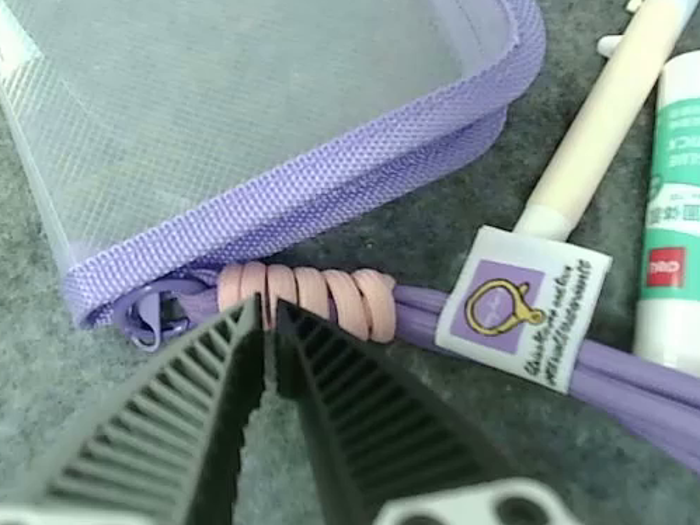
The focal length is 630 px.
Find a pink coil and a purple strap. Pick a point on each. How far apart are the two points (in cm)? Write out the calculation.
Pink coil: pixel (309, 296), depth ~ 14.6 cm
Purple strap: pixel (667, 400), depth ~ 12.5 cm
Offset in the image plane ~ 7.3 cm
Depth offset = 14.6 - 12.5 = 2.1 cm
Distance = sqrt(offset in the image plane**2 + depth offset**2) = sqrt(7.3**2 + 2.1**2) = 7.6 cm
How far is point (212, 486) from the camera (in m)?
0.086
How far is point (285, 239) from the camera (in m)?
0.155
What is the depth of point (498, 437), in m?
0.146
